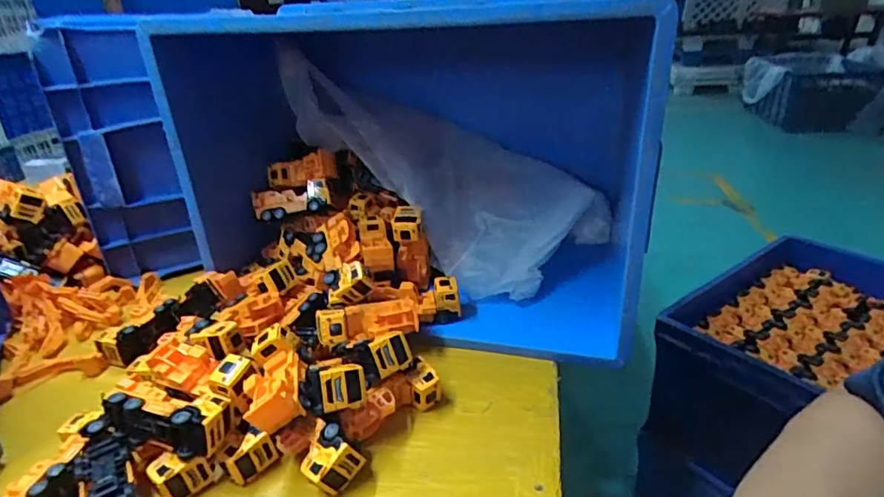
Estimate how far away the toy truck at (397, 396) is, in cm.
49.0
